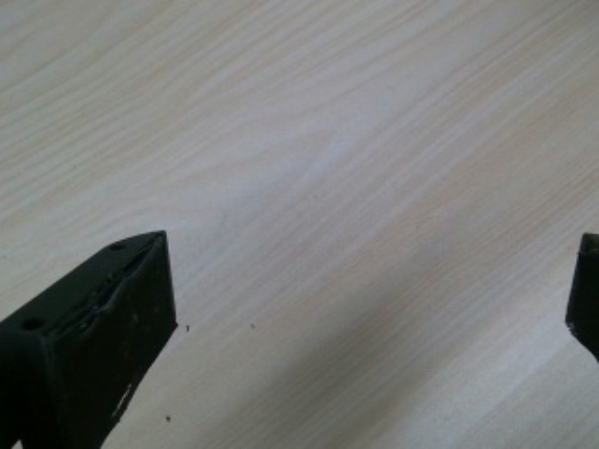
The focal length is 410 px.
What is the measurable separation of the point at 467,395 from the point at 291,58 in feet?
0.565

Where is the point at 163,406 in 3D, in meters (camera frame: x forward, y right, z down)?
(0.161, -0.052, 0.071)

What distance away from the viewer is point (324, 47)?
20.4 cm

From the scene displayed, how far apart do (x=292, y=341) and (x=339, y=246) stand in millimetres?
44

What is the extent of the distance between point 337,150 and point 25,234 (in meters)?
0.143

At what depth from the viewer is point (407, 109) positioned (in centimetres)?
19.0

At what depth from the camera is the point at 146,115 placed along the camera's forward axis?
0.658ft

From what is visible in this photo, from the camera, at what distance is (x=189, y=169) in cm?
19.0

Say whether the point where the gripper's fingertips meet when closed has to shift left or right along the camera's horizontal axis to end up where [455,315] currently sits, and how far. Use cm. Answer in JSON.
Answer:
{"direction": "right", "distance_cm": 4.5}

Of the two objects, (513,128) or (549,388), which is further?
(513,128)

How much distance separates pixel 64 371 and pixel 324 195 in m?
0.131

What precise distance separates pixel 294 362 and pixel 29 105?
17.7 cm

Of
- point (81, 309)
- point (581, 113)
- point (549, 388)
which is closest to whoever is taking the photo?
point (81, 309)

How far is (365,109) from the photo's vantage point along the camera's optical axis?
0.192 m

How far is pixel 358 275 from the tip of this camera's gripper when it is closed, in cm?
5.9

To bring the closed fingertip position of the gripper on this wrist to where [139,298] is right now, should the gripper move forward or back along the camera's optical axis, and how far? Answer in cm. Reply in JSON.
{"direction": "back", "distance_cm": 3.3}

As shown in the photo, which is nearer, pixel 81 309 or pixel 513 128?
pixel 81 309

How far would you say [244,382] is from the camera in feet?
0.529

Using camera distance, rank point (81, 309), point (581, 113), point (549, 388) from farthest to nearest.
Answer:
point (581, 113), point (549, 388), point (81, 309)

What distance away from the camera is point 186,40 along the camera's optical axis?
21.2cm

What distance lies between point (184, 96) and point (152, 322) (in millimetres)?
146

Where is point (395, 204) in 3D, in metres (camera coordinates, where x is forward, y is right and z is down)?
(0.177, 0.043, -0.009)

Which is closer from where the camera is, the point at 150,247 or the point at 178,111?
the point at 150,247

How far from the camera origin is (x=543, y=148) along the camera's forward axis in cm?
17.8

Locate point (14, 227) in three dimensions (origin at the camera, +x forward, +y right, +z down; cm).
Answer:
(18.9, -12.5, 0.1)

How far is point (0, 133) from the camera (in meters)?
0.204

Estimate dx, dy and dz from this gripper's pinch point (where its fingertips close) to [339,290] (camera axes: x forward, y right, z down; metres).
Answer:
(0.056, -0.002, 0.020)
